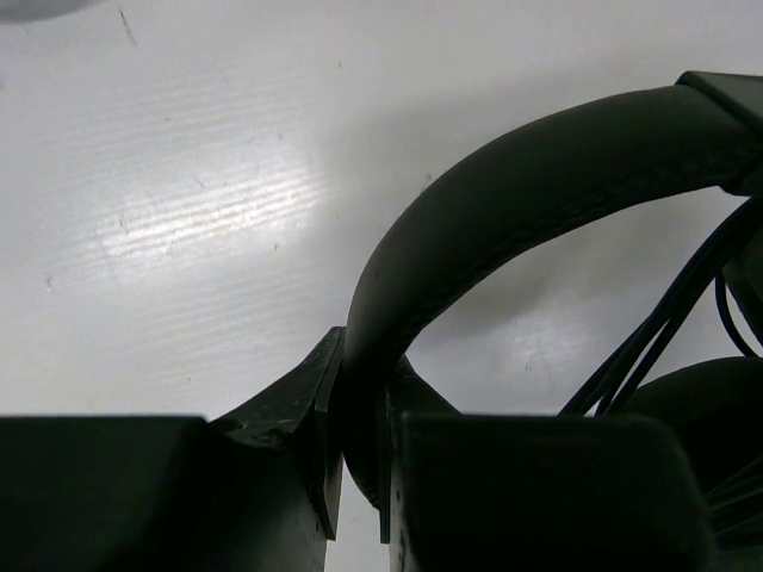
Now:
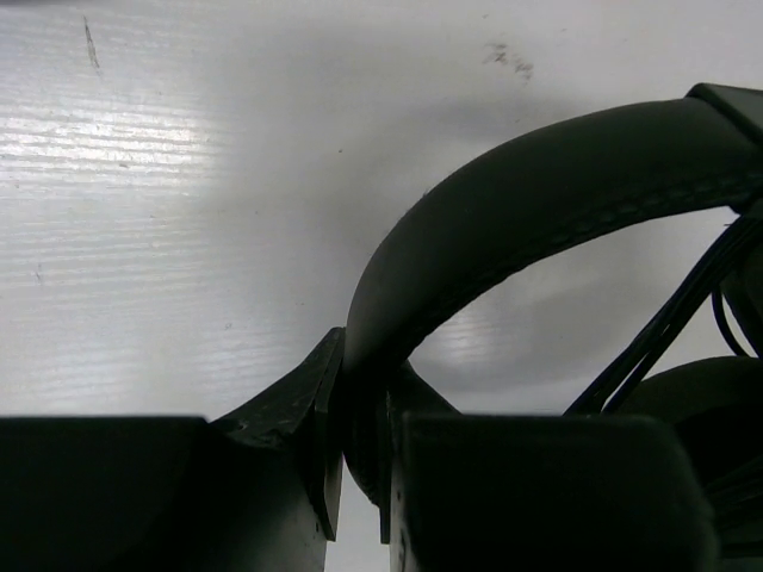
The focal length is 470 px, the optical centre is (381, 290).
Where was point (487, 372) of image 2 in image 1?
[542, 261]
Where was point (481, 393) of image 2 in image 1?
[542, 286]
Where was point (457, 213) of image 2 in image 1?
on the gripper
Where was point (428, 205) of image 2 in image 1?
on the gripper
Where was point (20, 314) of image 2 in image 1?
[115, 258]
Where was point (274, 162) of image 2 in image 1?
[284, 88]
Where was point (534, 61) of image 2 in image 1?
out of view
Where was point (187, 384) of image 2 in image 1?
[252, 305]
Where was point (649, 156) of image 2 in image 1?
on the gripper
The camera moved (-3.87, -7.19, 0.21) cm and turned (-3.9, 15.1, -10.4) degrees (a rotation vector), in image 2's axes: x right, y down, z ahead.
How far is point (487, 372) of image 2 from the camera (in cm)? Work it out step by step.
Same point in image 1: (542, 261)
Lens distortion: small
Corrected for the turn = (542, 261) rotated by (3.9, -15.1, 10.4) degrees = (419, 248)
Shift in y = 248 - 372 = -124 px
Pixels from centre = 248 - 290 = -42 px
Depth = (focal length * move down - pixels from centre * move ahead) / shift = (470 * (-7.19) - (-42) * 0.21) / (-124) = (-3379.3 - (-8.82)) / (-124) = -3370.48 / (-124) = 27.2 cm
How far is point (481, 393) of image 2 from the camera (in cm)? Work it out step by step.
Same point in image 1: (542, 286)
Lens distortion: small
Corrected for the turn = (542, 286) rotated by (3.9, -15.1, 10.4) degrees = (414, 272)
Shift in y = 272 - 393 = -121 px
Pixels from centre = 272 - 290 = -18 px
Depth = (focal length * move down - pixels from centre * move ahead) / shift = (470 * (-7.19) - (-18) * 0.21) / (-121) = (-3379.3 - (-3.78)) / (-121) = -3375.52 / (-121) = 27.9 cm
